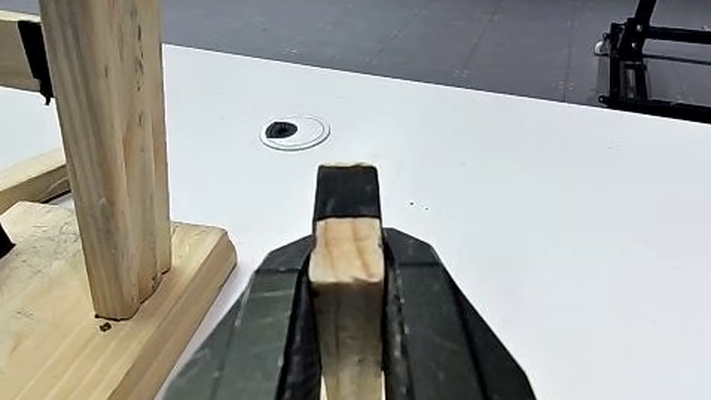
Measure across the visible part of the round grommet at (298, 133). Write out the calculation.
Actual size ≈ 5.2 cm
Opposite edges: (261, 133), (329, 133)
Size in the image = 329 − 261 = 68 px
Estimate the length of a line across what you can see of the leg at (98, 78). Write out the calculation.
Actual size ≈ 3.4 cm
Opposite edges: (52, 81), (160, 76)
Size in the image = √((160 − 52)² + (81 − 76)²) = 108 px
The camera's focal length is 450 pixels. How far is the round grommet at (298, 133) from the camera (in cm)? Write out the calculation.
Depth = focal length × actual size ÷ size in the image = 450 × 5.2 ÷ 68 = 34.4 cm
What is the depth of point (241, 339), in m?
0.07
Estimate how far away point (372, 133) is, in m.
0.33
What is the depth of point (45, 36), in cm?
13.2
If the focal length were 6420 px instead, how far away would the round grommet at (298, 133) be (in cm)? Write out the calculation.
Depth = focal length × actual size ÷ size in the image = 6420 × 5.2 ÷ 68 = 490.9 cm
